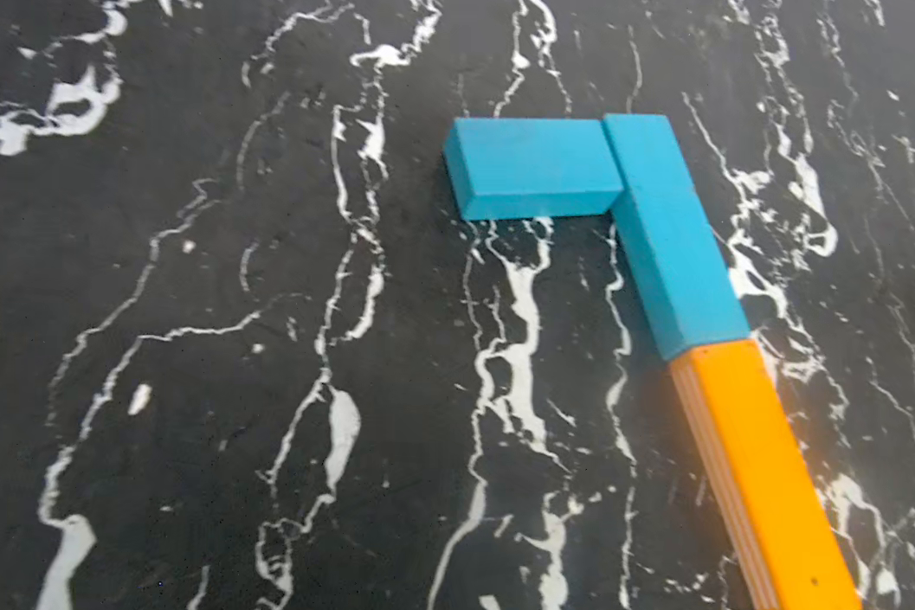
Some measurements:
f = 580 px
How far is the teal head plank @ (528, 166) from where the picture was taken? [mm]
Looks like 201 millimetres.
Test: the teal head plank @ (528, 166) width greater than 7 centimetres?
No
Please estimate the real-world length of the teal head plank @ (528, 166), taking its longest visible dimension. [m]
0.063 metres or so.
